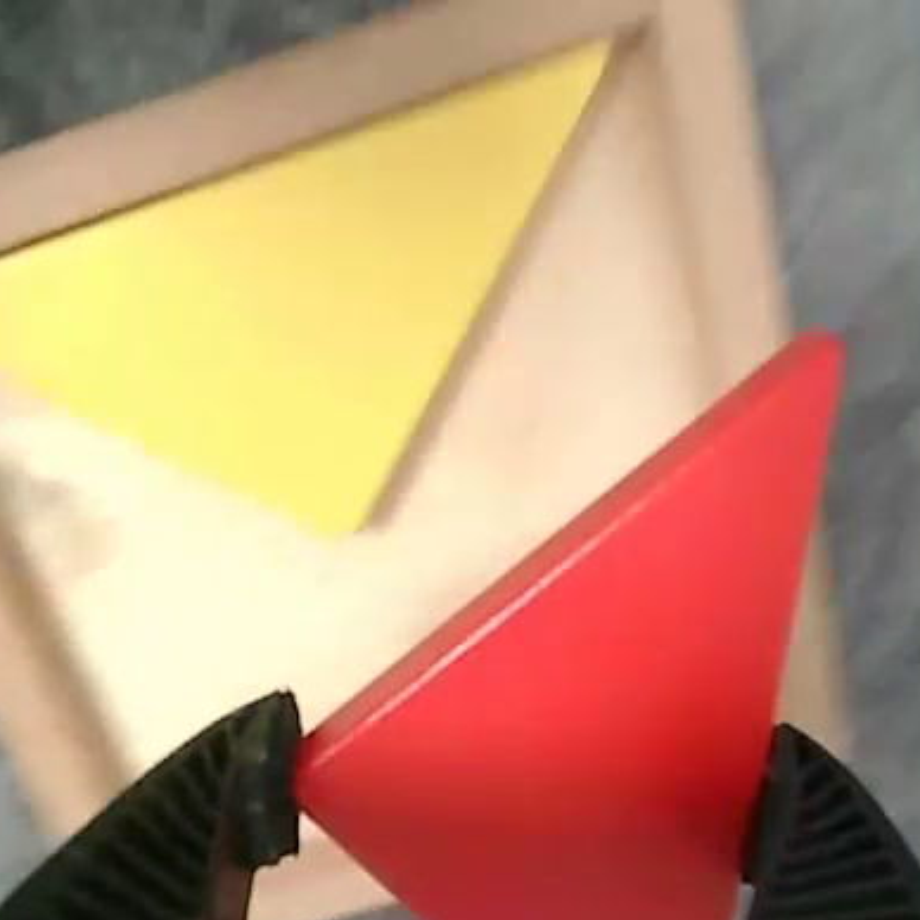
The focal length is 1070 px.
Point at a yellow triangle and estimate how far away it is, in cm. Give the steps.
Position in the image: (259, 326)
Edges: (233, 174), (359, 524)
Size in the image = √((359 − 233)² + (524 − 174)²) = 372 px
Physical size ≈ 4.8 cm
Depth = focal length × physical size / size in the image = 1070 × 4.8 / 372 = 13.8 cm
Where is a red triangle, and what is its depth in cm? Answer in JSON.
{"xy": [544, 776], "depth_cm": 11.2}
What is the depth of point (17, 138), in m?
0.137
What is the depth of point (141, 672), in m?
0.165
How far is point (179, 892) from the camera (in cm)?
9.4
